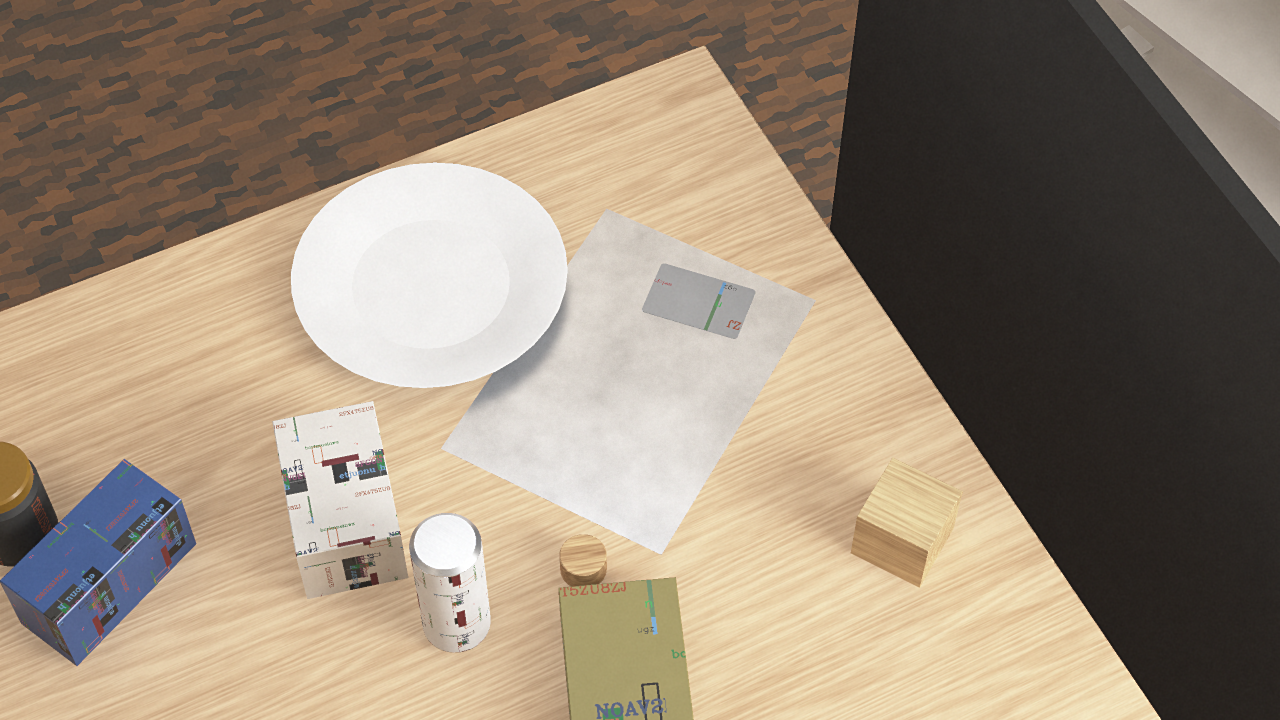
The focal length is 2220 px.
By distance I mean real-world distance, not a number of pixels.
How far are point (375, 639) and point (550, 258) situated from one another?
376 millimetres

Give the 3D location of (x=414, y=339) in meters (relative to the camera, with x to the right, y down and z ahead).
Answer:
(-0.190, -0.017, 1.873)

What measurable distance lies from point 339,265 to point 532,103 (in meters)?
0.932

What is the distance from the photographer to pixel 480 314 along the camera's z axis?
1888mm

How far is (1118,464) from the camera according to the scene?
78.78 inches

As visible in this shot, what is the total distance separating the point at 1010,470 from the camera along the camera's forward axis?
2.236 metres

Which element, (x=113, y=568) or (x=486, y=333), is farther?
(x=486, y=333)

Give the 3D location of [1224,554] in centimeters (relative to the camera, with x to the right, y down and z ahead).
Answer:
(49.4, 16.4, 187.8)

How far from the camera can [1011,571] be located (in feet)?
5.774

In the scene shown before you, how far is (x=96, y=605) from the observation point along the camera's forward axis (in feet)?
5.529

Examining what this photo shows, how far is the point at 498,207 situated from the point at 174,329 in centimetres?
29.7

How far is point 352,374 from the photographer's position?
1.859 m

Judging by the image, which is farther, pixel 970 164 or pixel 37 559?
pixel 970 164

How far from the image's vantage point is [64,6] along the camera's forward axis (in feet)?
9.474

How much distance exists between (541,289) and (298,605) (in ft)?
1.135

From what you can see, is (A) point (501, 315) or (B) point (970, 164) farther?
(B) point (970, 164)

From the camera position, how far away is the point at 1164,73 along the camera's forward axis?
2817 millimetres
